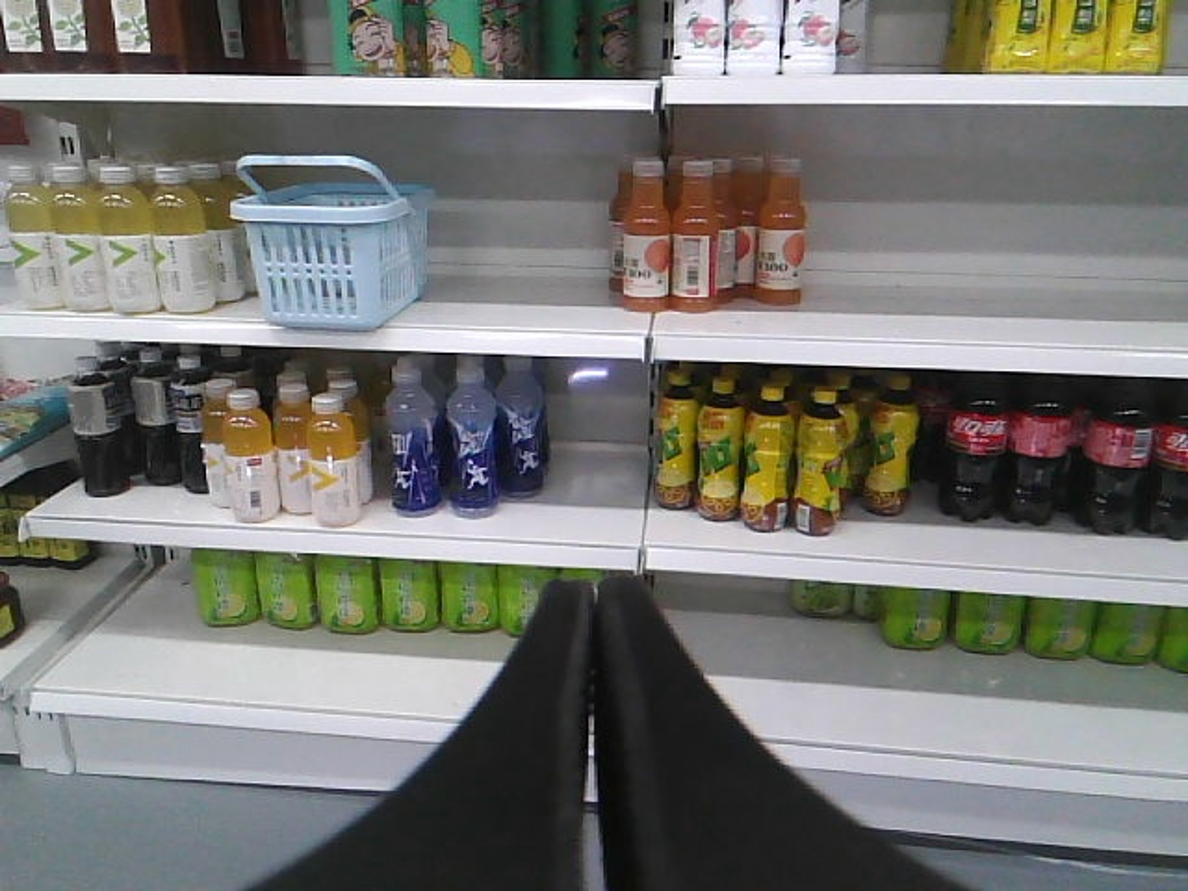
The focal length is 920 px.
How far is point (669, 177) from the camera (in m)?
1.25
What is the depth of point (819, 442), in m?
1.08
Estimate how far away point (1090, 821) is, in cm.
112.9
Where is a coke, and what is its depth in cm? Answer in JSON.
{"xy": [975, 435], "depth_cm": 109.7}
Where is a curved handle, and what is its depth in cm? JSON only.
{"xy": [245, 162], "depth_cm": 108.9}
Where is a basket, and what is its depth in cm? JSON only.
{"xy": [340, 249], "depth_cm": 110.2}
